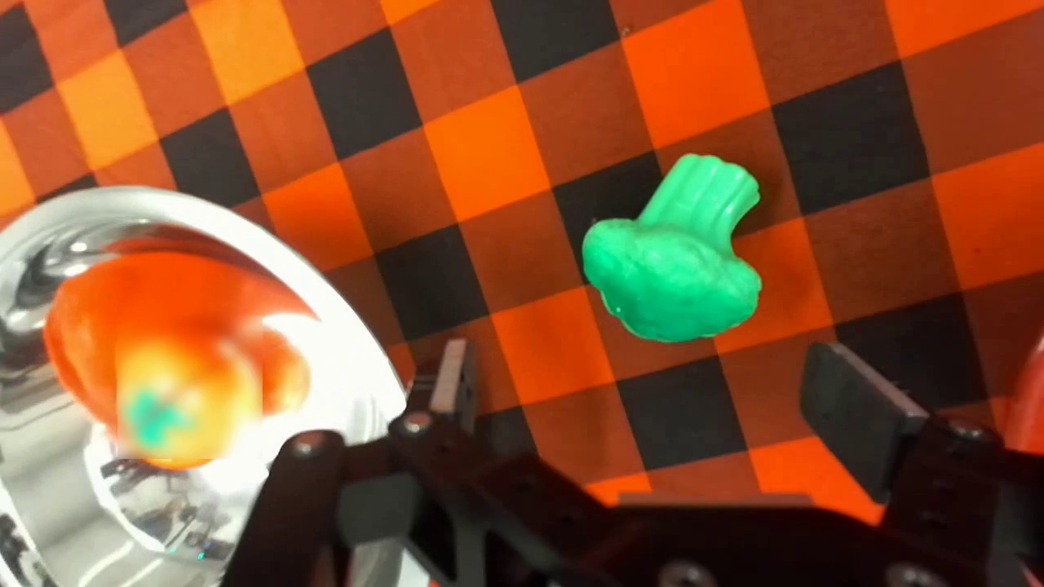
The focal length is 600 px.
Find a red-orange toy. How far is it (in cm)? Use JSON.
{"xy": [157, 333], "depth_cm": 25.1}
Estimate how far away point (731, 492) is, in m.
0.238
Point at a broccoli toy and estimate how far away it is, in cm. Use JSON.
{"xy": [679, 288], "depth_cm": 17.6}
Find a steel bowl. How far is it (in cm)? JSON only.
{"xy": [49, 239], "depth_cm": 20.1}
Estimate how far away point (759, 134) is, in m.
0.207
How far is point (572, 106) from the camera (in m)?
0.220
